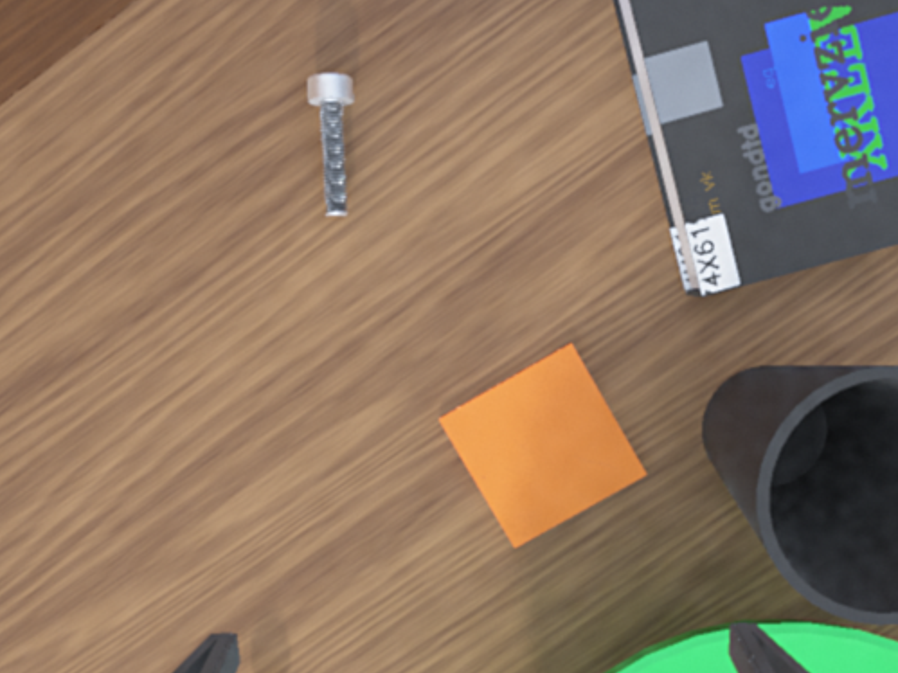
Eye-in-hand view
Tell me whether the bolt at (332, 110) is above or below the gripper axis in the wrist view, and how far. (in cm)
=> 9.1 centimeters up
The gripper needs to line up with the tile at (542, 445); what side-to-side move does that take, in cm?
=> 2.3 centimeters right
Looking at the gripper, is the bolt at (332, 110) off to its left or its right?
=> Left
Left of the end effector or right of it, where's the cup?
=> Right
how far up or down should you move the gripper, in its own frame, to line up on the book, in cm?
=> 9.8 centimeters up
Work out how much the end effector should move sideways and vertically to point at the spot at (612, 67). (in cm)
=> 4.7 centimeters right / 10.5 centimeters up
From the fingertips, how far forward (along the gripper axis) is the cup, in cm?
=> 11.2 centimeters
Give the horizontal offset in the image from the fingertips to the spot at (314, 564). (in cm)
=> 6.0 centimeters left
